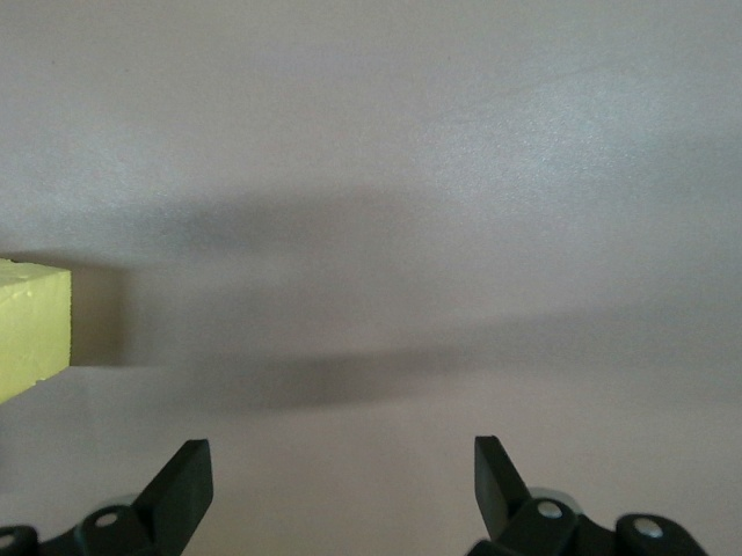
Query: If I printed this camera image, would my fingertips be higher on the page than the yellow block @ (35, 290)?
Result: No.
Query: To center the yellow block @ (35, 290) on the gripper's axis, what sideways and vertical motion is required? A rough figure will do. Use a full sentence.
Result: In the gripper's own frame, pointing the fingers straight at the yellow block @ (35, 290) calls for a shift of 0.16 m left and 0.05 m up.
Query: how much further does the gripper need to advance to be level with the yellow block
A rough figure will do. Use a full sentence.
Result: Measured along the approach axis, the fingertips are short of the yellow block by 0.07 m.
